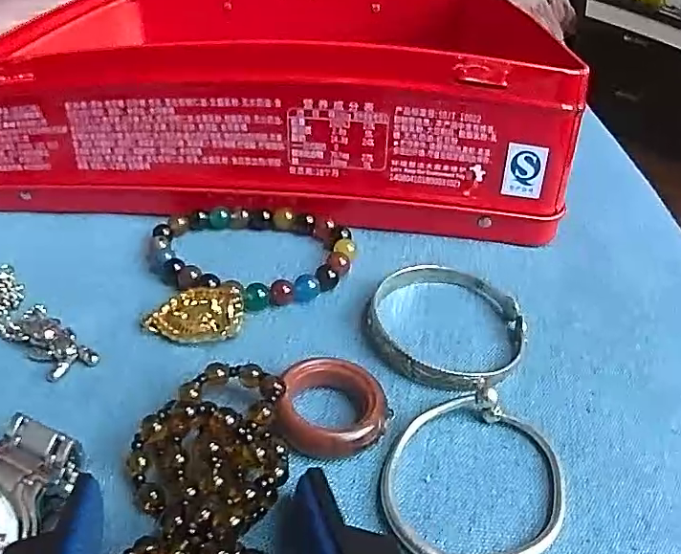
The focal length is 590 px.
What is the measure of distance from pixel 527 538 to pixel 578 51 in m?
1.995

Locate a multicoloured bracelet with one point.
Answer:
[256, 260]

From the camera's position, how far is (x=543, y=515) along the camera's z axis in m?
0.122

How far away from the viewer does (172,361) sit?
0.504ft

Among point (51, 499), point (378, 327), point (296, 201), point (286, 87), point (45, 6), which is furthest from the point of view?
point (45, 6)

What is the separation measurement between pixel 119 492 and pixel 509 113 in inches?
6.33

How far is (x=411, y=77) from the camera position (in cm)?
18.0

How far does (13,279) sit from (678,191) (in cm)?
180.9

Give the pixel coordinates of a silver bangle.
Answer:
(448, 322)

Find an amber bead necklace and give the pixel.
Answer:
(199, 480)

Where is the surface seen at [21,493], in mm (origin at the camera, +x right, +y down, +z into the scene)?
(-62, 43, 98)

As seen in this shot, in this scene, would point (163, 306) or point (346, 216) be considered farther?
point (346, 216)

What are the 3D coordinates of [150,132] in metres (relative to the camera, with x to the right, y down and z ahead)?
(-0.064, -0.052, 0.194)

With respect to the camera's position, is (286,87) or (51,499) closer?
(51,499)

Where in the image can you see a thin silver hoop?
(472, 490)

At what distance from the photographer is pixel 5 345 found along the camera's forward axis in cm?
15.4

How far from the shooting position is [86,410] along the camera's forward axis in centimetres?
13.6

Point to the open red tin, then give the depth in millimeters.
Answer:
(266,136), 194 millimeters

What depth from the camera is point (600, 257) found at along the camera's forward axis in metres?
0.213

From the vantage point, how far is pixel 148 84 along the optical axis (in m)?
0.184

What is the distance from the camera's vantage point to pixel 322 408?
0.472 feet

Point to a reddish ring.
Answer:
(333, 418)

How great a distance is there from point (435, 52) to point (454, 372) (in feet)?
0.320
